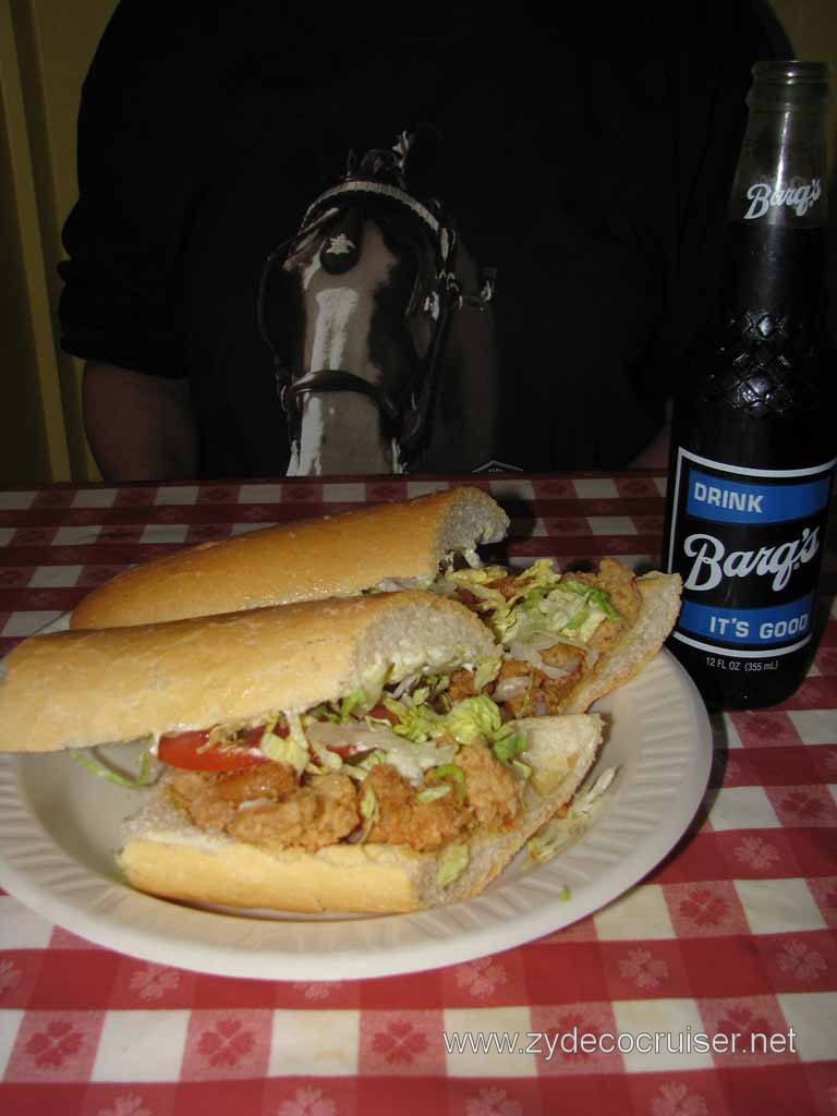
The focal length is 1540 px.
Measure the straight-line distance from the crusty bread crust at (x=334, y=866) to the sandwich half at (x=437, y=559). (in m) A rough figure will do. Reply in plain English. Somewhere around 0.17m.
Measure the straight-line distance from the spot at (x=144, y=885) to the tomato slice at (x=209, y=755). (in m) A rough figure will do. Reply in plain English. Somewhere around 0.05m.
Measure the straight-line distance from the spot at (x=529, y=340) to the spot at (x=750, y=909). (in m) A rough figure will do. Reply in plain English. Somewhere around 0.47m.
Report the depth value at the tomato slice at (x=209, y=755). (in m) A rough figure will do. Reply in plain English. It's 0.48m away.
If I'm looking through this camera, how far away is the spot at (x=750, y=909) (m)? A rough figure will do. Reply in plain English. It's 0.47m away.
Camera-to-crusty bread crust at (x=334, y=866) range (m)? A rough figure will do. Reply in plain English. The depth is 0.44m.
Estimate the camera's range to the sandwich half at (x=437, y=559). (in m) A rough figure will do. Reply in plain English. Maybe 0.59m.
